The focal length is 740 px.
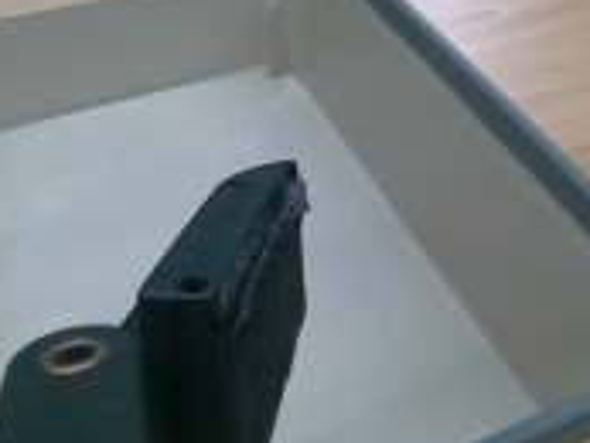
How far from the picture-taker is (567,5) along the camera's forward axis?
16.45 inches

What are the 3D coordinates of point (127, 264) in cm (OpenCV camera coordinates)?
(-6.1, 1.5, 29.0)

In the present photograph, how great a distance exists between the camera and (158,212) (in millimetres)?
308

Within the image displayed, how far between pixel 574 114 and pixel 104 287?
0.754 ft

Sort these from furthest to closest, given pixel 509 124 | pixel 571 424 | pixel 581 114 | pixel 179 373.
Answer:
pixel 581 114
pixel 509 124
pixel 571 424
pixel 179 373

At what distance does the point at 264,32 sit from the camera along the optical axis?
0.35 meters

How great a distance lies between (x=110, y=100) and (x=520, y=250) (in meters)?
0.21

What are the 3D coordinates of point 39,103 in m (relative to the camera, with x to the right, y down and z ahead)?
(-0.110, -0.052, 0.341)

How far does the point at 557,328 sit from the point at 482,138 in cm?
6.4

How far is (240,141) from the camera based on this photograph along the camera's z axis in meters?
0.34

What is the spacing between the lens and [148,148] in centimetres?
33.4

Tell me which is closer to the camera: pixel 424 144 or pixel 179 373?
pixel 179 373

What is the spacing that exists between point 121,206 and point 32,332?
0.06m

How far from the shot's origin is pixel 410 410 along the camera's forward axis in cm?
24.5

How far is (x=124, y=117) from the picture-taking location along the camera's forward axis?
1.137 feet

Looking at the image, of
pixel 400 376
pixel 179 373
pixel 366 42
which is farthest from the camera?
pixel 366 42

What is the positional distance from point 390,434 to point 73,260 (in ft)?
0.44

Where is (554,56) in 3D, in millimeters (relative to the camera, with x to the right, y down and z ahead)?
(141, -90, 382)

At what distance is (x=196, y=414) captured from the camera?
0.249 ft

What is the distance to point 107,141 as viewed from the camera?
336 mm

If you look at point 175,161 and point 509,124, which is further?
point 175,161

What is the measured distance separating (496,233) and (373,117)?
0.08 metres

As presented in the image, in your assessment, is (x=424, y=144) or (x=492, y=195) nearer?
(x=492, y=195)
